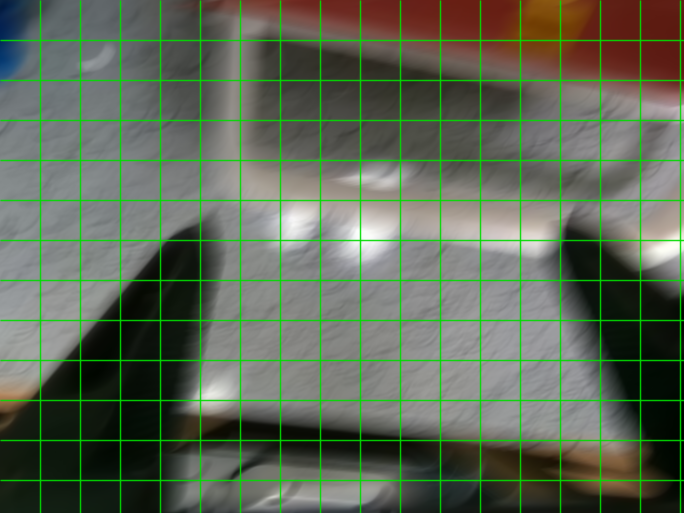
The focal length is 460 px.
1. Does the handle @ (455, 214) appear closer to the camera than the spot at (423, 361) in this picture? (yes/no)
yes
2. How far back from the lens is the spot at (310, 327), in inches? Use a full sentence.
The spot at (310, 327) appears at a camera distance of 7.7 in.
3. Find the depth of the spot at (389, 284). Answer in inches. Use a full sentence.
The picture puts the spot at (389, 284) at a depth of 7.4 in.
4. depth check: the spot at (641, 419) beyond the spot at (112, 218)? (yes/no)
no
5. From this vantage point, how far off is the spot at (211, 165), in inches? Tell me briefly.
The depth at the spot at (211, 165) is 6.3 in.
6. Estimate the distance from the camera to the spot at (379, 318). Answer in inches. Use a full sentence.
The z-distance from the camera to the spot at (379, 318) is 7.7 in.
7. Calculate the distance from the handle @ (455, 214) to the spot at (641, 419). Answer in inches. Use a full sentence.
Between the handle @ (455, 214) and the spot at (641, 419), the distance is 2.8 in.
